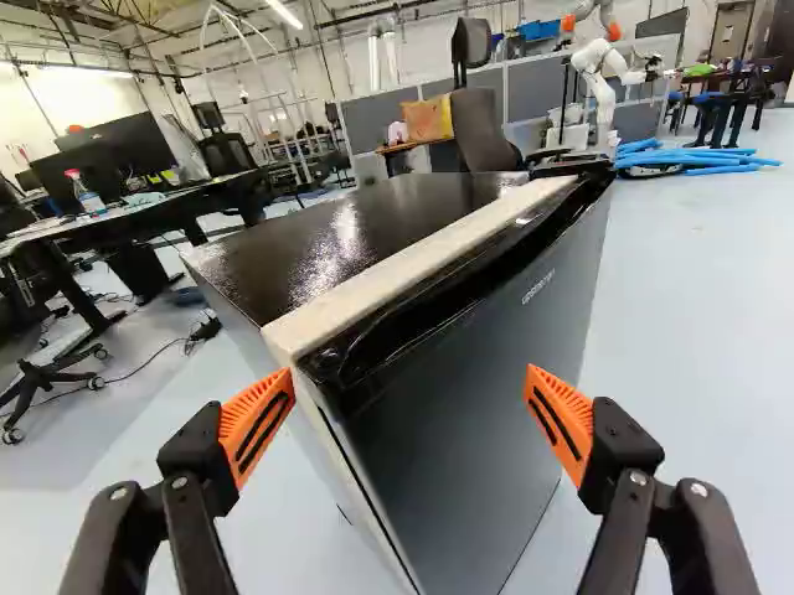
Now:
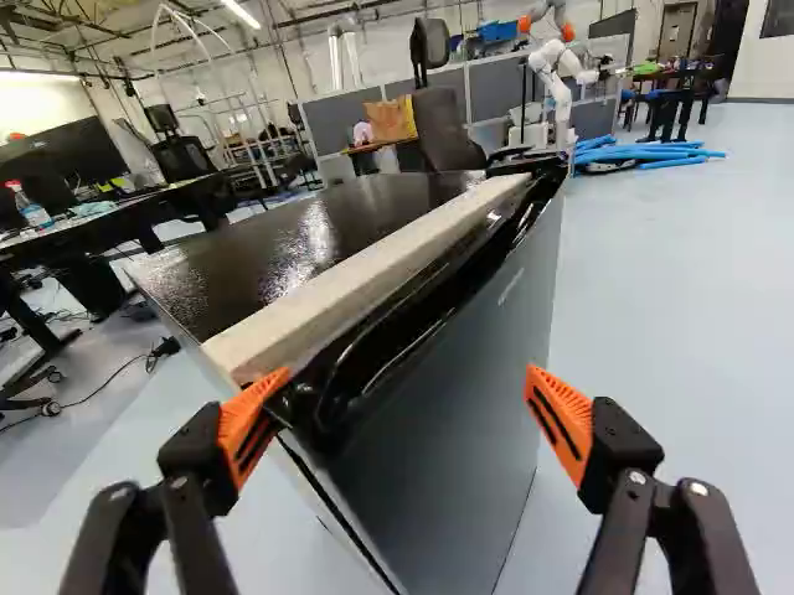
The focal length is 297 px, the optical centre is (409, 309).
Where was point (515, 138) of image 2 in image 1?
[553, 139]
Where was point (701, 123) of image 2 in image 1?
[755, 129]
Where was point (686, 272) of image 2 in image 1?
[733, 286]
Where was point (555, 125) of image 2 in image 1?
[596, 127]
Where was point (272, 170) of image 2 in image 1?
[307, 167]
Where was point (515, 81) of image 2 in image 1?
[556, 81]
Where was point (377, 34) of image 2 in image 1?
[417, 33]
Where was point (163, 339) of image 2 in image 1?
[200, 324]
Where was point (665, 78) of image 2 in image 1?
[717, 80]
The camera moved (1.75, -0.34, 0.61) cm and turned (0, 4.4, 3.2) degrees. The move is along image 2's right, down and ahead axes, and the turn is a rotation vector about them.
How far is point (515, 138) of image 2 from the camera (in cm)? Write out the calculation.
Match in image 1: (553, 139)
Lens distortion: small
With the camera's turn undone = (553, 139) rotated by (0, -4.4, -3.2) degrees = (517, 138)
Parallax in x = 517 - 515 = 2 px, too small to triangulate
Depth by eye ~ 272.7 cm
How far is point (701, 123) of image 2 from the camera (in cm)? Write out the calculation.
Match in image 1: (755, 129)
Lens distortion: too large to triangulate
Depth by eye ~ 454.6 cm
